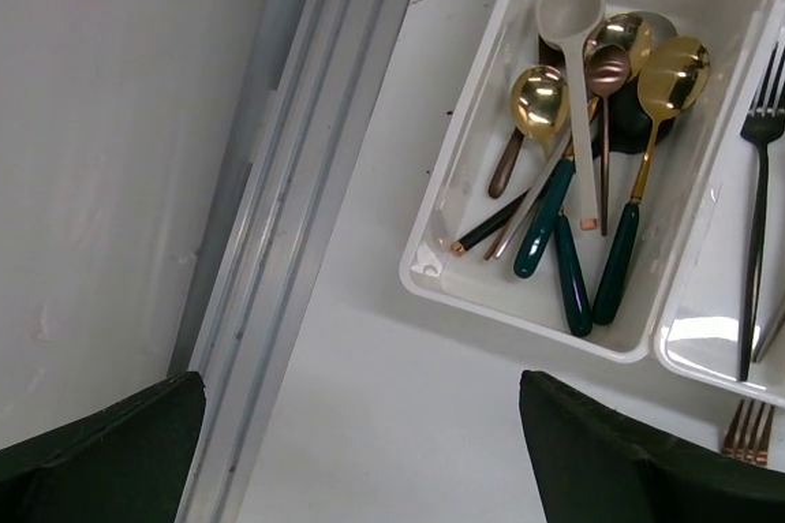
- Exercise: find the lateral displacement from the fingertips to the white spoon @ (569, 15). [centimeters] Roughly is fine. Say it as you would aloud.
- right: fourteen centimetres
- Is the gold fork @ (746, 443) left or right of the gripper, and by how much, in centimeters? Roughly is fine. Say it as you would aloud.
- right: twenty-four centimetres
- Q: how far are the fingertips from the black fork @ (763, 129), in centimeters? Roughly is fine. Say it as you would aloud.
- thirty-five centimetres
